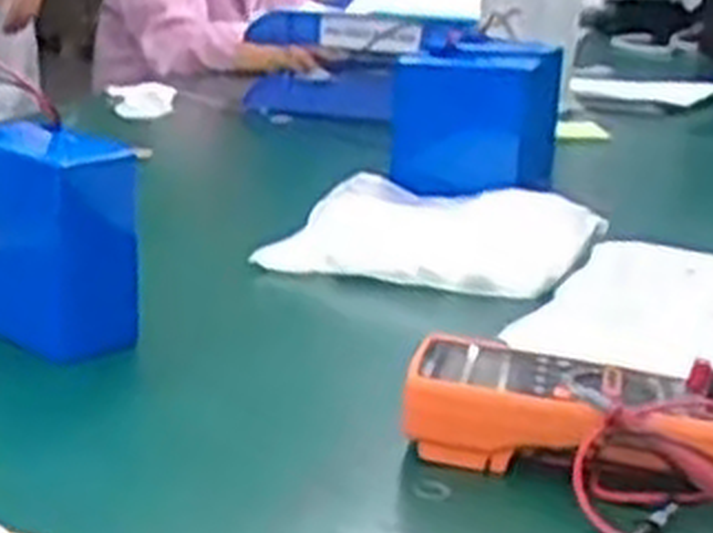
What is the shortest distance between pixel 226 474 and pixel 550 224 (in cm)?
46.5

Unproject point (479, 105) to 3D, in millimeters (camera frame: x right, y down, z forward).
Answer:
(117, -156, 1312)

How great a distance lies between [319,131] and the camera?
162.0cm

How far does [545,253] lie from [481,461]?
1.292 feet

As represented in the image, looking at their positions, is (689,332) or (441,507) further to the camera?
(689,332)

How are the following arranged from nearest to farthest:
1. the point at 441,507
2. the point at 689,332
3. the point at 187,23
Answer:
1. the point at 441,507
2. the point at 689,332
3. the point at 187,23

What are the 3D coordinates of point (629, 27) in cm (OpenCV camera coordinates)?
(45.7, -40.3, 232.4)

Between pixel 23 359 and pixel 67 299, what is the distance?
60 mm

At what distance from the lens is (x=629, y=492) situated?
0.722 meters

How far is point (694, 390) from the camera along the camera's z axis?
0.765 m

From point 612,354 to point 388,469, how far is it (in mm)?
248

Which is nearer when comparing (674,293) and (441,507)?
(441,507)

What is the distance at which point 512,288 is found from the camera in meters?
1.024

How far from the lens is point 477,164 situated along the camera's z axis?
1.358m

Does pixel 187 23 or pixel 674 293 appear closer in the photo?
pixel 674 293

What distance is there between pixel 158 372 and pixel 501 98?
0.571 meters

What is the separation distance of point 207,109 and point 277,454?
96.0 cm

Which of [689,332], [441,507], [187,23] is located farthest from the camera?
[187,23]

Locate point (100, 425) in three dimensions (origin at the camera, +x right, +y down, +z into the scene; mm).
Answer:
(-157, 98, 795)

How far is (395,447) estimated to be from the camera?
78.8 centimetres

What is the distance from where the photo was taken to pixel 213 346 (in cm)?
92.0

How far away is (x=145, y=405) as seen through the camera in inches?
32.46

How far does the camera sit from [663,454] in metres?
0.701
